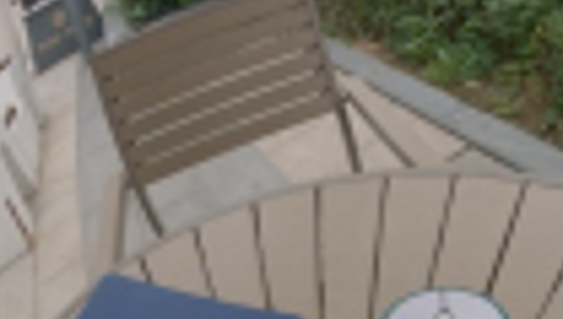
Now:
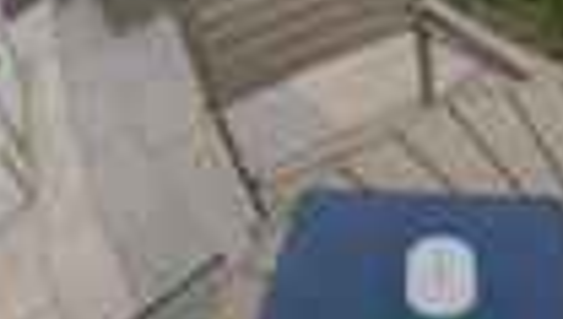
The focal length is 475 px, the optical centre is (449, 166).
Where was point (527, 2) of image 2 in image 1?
[522, 76]
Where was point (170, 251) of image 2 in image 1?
hidden
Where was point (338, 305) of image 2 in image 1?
out of view
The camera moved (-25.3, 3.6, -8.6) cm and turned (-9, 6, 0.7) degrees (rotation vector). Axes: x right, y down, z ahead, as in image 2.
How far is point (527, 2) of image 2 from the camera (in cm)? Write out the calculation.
Match in image 1: (522, 76)
Lens distortion: too large to triangulate
Estimated depth ≈ 205.3 cm
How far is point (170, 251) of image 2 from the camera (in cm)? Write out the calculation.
Match in image 1: hidden, so can't triangulate
Estimated depth ≈ 125.2 cm
